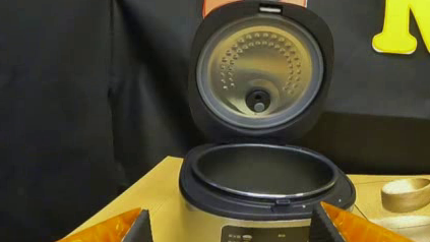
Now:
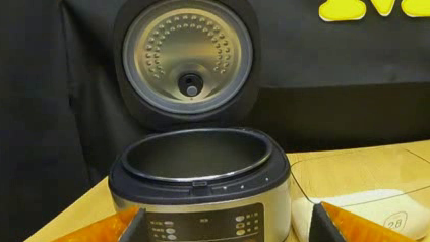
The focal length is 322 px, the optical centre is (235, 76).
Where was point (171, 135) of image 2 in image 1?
[236, 148]
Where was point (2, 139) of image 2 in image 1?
[32, 126]
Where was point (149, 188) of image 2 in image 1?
[222, 200]
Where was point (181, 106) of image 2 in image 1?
[244, 120]
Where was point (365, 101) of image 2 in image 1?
[401, 130]
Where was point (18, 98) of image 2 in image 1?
[56, 86]
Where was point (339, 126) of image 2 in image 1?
[372, 152]
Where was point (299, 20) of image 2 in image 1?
[353, 47]
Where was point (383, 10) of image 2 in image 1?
out of view
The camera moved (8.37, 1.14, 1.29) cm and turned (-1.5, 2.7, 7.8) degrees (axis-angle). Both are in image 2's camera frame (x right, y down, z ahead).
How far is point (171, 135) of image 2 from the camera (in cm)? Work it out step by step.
In image 1: (236, 148)
Lens distortion: too large to triangulate
Estimated depth ≈ 45.4 cm
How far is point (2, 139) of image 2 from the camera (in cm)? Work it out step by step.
In image 1: (32, 126)
Lens distortion: too large to triangulate
Estimated depth ≈ 69.5 cm
